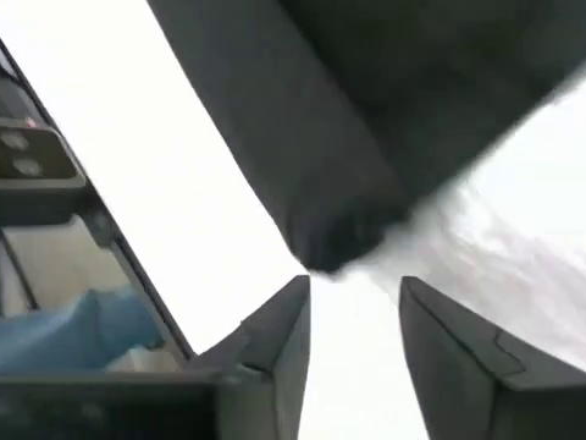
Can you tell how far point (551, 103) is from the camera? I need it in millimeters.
104 mm
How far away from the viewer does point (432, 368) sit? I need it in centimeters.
8.0 cm
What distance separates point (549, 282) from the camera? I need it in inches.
4.1 in
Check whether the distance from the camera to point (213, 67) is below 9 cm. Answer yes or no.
no
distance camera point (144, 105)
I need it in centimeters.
19.7 cm
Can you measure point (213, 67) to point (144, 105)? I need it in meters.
0.052 m
